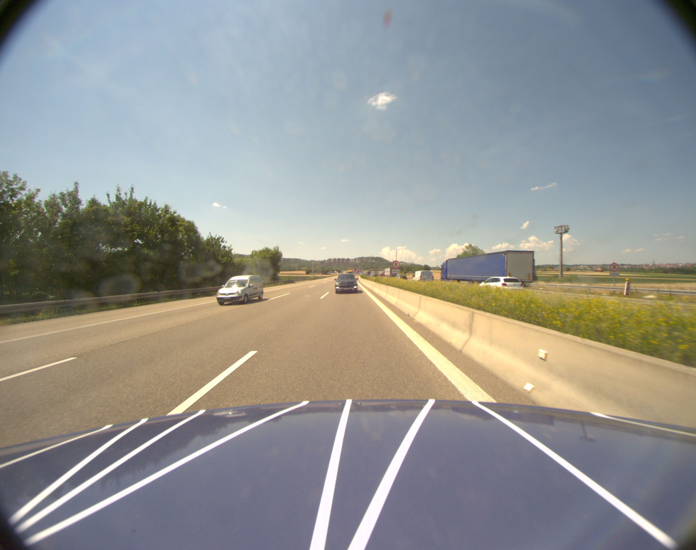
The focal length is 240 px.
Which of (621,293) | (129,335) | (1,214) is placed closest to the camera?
(1,214)

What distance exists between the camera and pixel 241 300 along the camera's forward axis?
47.0 ft

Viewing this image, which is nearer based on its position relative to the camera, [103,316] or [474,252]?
[103,316]

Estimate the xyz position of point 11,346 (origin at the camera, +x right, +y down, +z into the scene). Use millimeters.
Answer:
(-3314, 671, 2401)

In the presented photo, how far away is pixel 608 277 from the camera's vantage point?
20.7m

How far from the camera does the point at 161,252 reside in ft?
73.9

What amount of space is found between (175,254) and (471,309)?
26.2 m

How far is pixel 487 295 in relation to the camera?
21.1ft

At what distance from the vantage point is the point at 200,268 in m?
27.1

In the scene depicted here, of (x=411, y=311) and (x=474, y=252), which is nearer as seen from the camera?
(x=411, y=311)

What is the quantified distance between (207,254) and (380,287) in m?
22.9

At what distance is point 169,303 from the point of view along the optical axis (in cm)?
1719

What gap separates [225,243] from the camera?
117ft

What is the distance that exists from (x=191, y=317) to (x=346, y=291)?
1169 cm

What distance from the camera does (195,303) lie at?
1721 centimetres

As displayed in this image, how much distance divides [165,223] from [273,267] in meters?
33.3

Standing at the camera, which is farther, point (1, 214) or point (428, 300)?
point (428, 300)

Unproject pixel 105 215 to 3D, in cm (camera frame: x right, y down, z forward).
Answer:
(-1742, -442, 1748)

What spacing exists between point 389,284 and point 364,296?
7.31 feet

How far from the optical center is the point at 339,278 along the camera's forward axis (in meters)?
22.3

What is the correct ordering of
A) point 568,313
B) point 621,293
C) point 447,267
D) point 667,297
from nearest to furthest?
point 568,313 → point 667,297 → point 621,293 → point 447,267

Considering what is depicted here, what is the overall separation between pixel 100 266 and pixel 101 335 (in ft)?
39.2

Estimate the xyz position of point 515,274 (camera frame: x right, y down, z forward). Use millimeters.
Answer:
(14512, -300, 21275)
